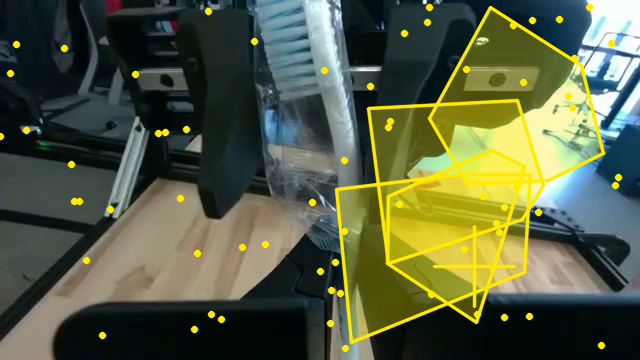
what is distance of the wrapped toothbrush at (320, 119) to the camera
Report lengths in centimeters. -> 8.8 centimeters
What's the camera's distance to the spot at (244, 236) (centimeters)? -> 45.3 centimeters
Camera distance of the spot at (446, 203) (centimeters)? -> 57.4 centimeters
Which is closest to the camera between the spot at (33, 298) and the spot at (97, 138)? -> The spot at (33, 298)
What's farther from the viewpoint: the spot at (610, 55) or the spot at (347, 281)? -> The spot at (610, 55)
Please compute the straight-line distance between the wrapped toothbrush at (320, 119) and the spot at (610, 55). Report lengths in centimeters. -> 487.4 centimeters
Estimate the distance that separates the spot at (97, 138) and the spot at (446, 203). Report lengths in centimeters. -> 62.5 centimeters
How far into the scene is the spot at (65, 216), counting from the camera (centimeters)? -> 43.2 centimeters
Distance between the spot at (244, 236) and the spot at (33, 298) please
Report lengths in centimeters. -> 23.0 centimeters
